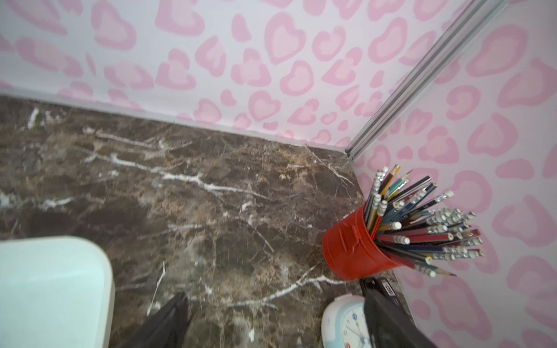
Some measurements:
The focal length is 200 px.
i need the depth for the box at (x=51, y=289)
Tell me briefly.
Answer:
I'd estimate 8.2 inches.
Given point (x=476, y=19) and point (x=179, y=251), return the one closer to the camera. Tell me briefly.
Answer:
The nearer one is point (x=179, y=251).
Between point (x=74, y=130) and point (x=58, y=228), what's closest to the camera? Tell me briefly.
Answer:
Point (x=58, y=228).
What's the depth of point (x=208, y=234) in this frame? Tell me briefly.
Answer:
The camera is 11.9 inches from point (x=208, y=234).
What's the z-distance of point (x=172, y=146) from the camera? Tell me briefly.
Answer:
The depth is 14.3 inches.
